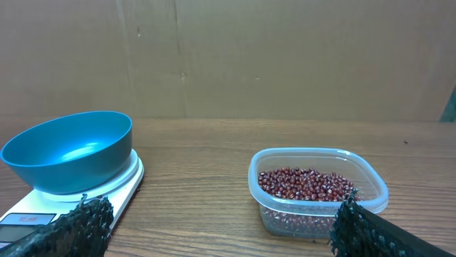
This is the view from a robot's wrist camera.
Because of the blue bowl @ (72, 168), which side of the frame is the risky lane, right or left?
left
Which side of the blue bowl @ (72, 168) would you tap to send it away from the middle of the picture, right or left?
right
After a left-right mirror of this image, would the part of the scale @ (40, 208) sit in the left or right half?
right
